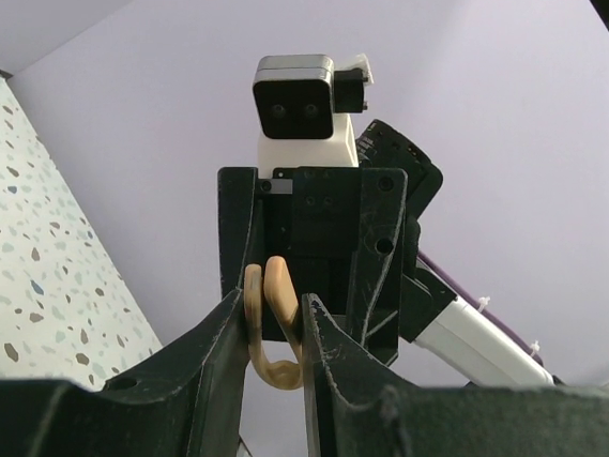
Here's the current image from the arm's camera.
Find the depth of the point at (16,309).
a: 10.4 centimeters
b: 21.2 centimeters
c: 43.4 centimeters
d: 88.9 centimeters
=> c
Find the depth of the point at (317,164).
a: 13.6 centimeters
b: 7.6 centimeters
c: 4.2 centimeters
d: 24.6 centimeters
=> d
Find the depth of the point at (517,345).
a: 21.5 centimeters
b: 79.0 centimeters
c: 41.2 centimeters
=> c
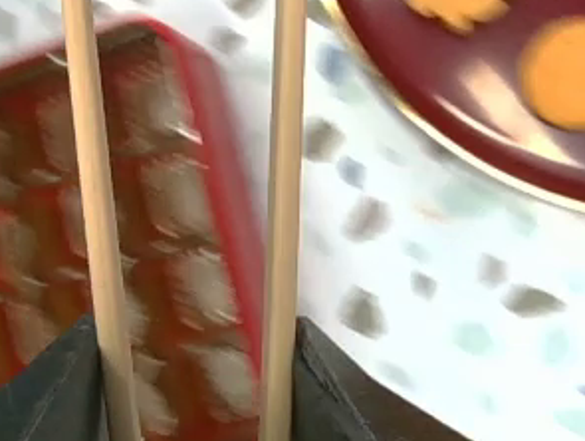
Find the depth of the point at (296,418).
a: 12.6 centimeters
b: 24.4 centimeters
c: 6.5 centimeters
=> a
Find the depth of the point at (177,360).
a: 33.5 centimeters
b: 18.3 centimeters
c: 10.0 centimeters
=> a
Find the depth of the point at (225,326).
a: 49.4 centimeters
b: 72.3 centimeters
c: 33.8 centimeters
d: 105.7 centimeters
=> c
